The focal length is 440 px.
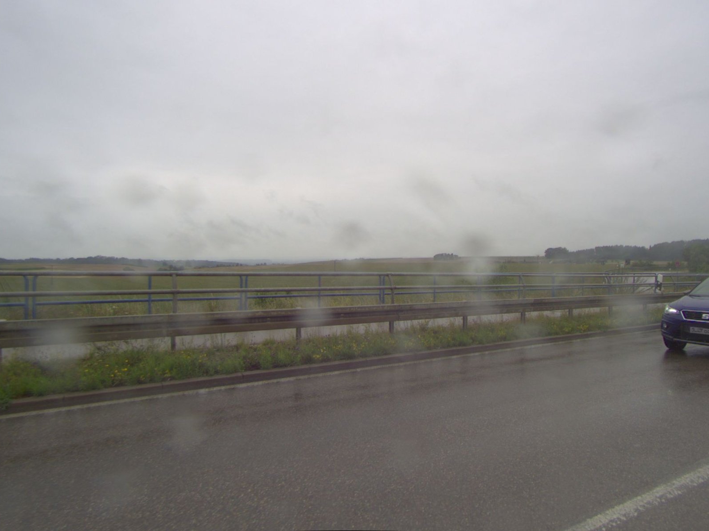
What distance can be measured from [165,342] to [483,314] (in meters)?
6.92

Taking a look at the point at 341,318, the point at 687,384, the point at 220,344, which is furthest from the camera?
the point at 687,384

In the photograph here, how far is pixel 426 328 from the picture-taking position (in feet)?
29.1

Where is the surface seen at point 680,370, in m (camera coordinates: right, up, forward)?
(5.80, -1.79, 7.78)

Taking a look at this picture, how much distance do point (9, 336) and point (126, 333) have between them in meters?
1.20

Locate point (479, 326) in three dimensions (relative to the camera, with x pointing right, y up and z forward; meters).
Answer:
(2.70, -1.28, 9.44)

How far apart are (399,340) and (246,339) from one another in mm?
2647

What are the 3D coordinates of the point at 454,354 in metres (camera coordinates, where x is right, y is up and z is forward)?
(1.87, -1.58, 8.11)

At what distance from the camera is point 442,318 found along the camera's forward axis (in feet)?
30.8

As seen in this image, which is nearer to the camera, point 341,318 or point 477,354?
point 341,318

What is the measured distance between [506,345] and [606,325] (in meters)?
3.84

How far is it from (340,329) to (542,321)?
211 inches

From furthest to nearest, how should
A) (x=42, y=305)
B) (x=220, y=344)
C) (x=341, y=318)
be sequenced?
(x=42, y=305), (x=341, y=318), (x=220, y=344)

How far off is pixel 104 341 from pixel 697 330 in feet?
33.1

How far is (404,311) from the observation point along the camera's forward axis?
809 centimetres

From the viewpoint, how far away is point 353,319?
299 inches

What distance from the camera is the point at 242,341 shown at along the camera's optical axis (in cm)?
725

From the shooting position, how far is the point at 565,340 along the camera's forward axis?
31.9 feet

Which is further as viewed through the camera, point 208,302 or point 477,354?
point 208,302

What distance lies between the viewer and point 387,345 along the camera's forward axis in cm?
756

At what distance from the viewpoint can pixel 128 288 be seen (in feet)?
19.6

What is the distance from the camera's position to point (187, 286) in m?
6.39
